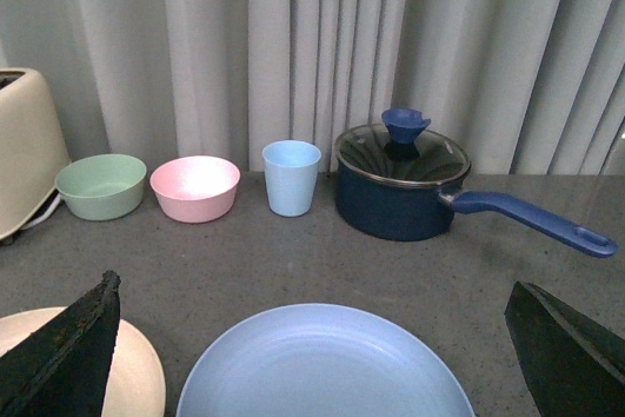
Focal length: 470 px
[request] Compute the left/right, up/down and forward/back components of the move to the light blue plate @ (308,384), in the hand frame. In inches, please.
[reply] 0.9 in to the right; 10.6 in down; 7.2 in forward
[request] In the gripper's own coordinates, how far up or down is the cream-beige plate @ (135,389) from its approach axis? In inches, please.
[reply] 10.1 in down
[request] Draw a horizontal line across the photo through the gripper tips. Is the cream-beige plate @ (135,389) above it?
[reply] No
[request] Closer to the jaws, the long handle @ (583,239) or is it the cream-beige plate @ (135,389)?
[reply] The cream-beige plate
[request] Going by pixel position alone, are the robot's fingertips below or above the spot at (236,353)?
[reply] Above
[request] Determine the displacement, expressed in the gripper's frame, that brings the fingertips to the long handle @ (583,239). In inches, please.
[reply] 10.9 in to the right; 7.2 in down; 10.6 in forward
